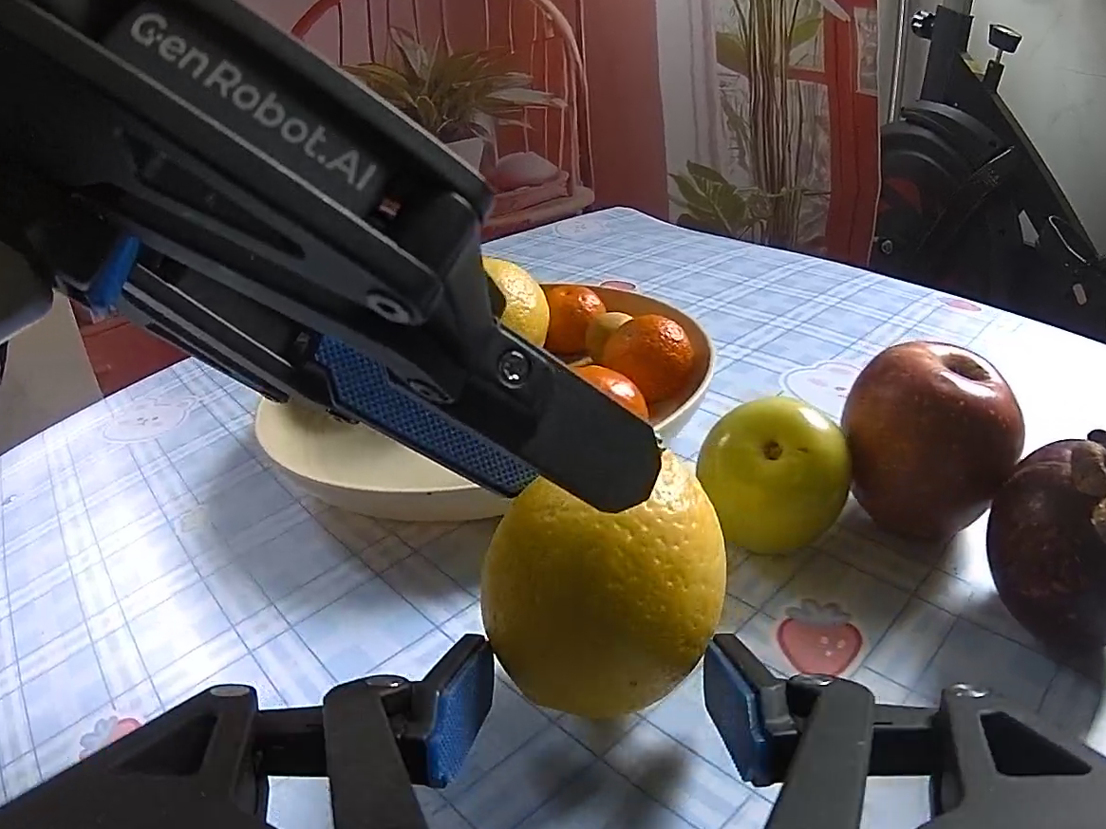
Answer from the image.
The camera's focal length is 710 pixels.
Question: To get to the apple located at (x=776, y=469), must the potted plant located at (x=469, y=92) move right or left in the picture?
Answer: right

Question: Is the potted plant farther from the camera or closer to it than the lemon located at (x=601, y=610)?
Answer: farther

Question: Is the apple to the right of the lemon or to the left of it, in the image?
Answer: right

